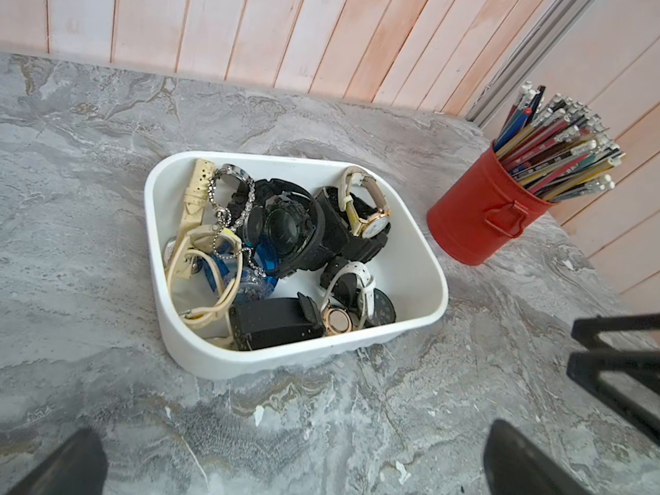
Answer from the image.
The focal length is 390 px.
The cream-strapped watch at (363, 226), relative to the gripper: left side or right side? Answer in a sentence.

For alignment with the cream-strapped watch at (363, 226), the direction of travel is right.

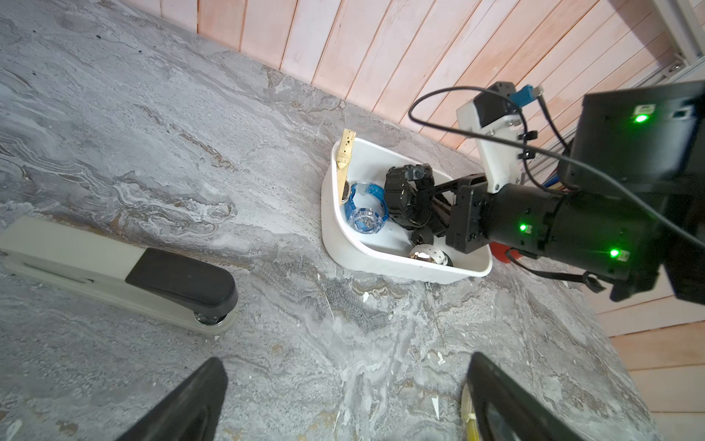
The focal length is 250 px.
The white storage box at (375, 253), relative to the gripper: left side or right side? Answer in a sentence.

For alignment with the white storage box at (375, 253), the direction of travel is right.

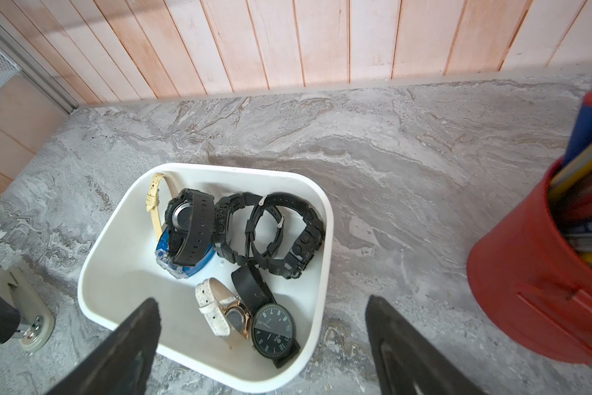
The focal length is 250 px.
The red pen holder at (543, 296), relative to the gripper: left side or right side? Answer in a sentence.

For alignment with the red pen holder at (543, 296), the direction of travel is right.

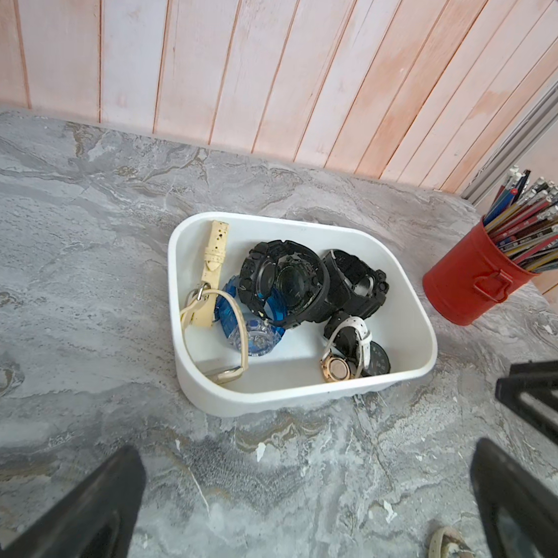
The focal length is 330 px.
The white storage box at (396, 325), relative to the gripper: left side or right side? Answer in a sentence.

For alignment with the white storage box at (396, 325), the direction of travel is right.

